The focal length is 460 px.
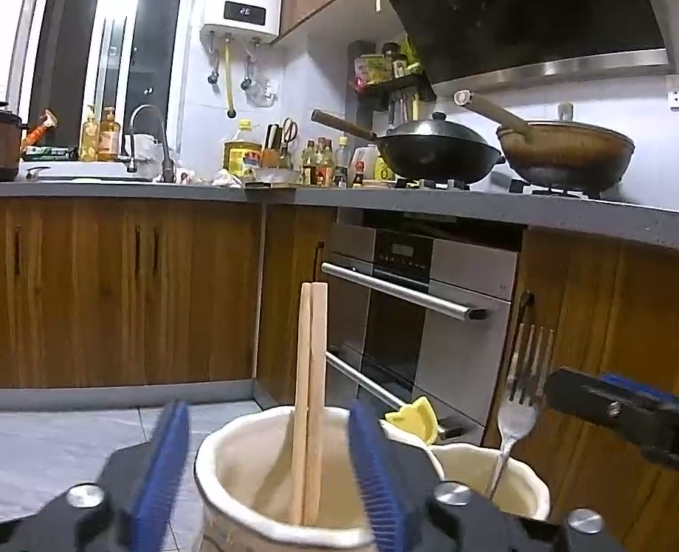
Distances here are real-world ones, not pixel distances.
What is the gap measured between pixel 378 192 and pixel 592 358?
547mm

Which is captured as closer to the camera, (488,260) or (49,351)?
(488,260)

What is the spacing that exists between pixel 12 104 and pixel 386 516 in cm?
215.6

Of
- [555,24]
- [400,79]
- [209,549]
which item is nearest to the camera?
[209,549]

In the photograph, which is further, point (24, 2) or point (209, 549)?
point (24, 2)

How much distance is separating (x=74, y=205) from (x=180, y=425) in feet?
4.560

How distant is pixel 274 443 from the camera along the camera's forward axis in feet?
0.572

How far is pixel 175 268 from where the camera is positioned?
143.5cm

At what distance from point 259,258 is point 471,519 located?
1539 mm

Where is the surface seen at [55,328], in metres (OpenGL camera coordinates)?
(-0.907, -0.162, -1.254)

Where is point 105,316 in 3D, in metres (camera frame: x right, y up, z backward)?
(-0.757, -0.130, -1.336)

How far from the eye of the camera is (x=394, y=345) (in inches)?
36.53

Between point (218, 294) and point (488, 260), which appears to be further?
point (218, 294)

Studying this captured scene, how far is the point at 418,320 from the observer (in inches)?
34.12

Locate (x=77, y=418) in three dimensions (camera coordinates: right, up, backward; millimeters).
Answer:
(-865, -479, -1284)

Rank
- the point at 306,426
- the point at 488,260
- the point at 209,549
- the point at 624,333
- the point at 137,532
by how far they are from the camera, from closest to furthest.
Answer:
the point at 137,532
the point at 209,549
the point at 306,426
the point at 624,333
the point at 488,260

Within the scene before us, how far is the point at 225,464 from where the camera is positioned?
15.2 cm

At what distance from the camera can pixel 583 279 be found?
557 mm

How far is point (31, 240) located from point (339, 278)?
954 mm

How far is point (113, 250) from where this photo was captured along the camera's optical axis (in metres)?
1.319

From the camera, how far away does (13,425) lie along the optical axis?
3.734ft

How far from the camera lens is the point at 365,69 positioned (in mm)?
1733

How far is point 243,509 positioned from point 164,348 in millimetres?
1470
